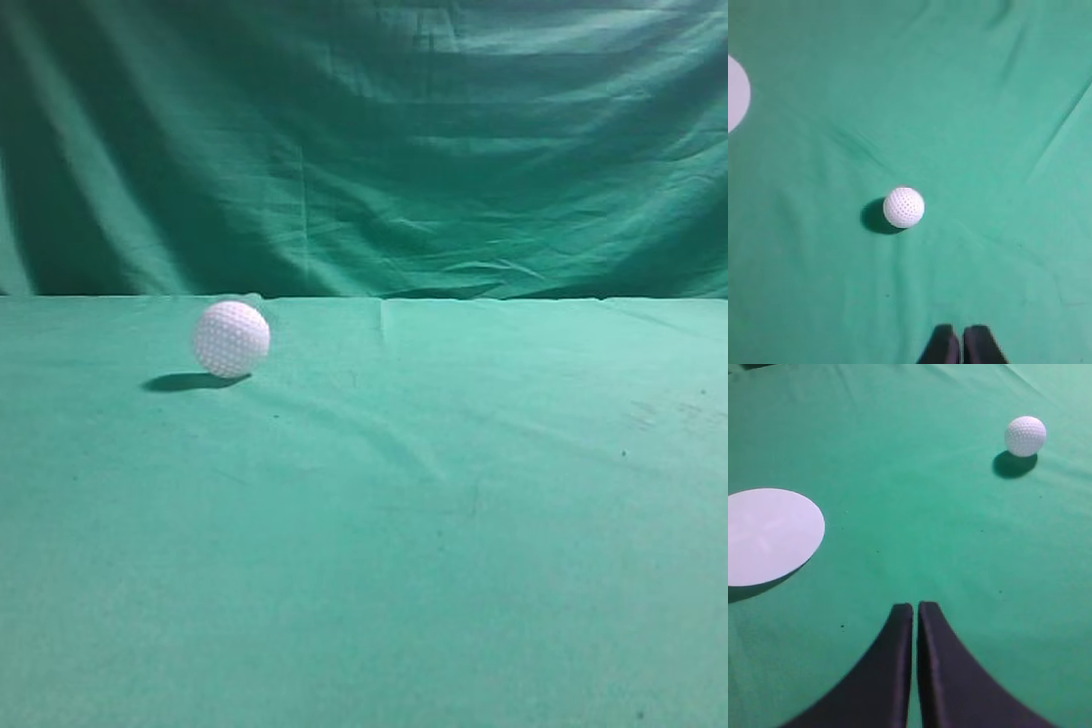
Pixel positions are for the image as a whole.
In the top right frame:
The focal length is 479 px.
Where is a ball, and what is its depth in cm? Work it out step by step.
Location: (904, 207)
Edge pixels: (889, 222), (919, 193)
Apparent size = √((919 - 889)² + (222 - 193)²) = 42 px
Real size ≈ 4.1 cm
Distance from the camera = focal length × real size / apparent size = 479 × 4.1 / 42 = 46.8 cm
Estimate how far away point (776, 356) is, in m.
0.446
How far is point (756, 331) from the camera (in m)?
0.454
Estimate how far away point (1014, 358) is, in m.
0.444
